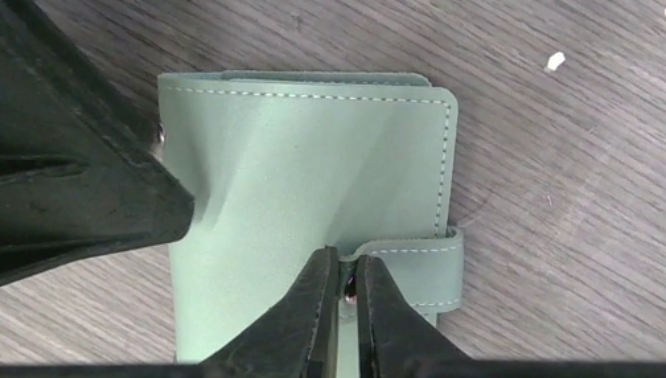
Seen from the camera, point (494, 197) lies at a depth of 160 mm.
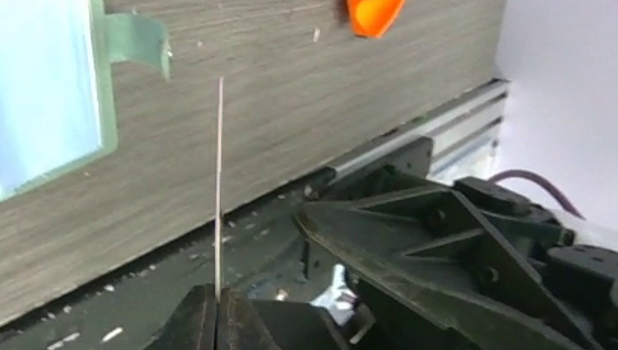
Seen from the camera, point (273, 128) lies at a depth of 421 mm.
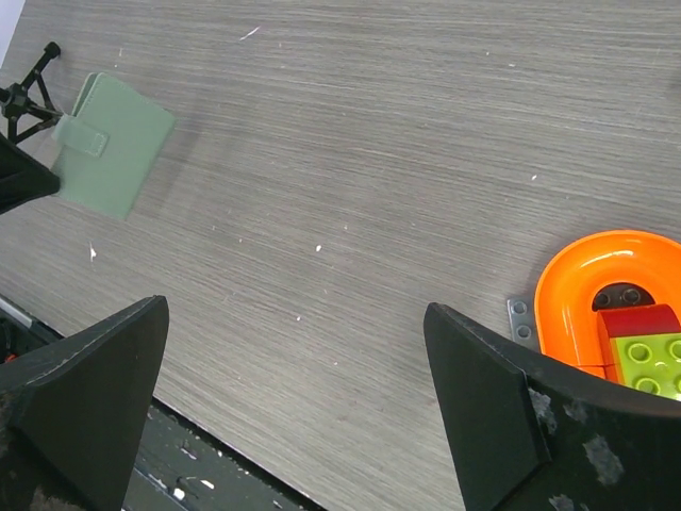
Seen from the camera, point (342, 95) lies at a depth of 410 mm.
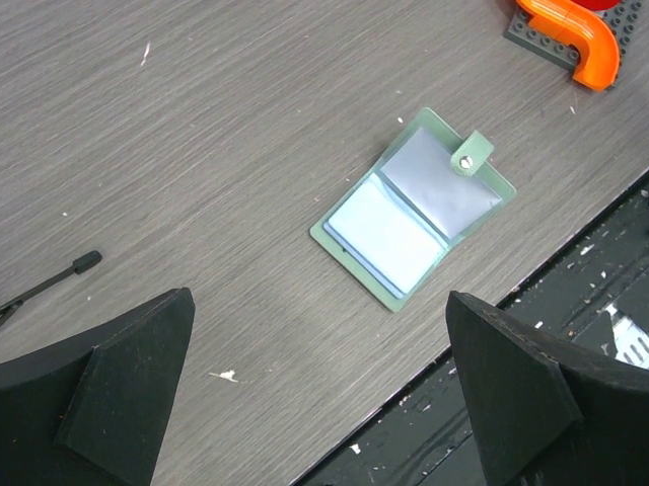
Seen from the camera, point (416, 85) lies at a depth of 426 mm.
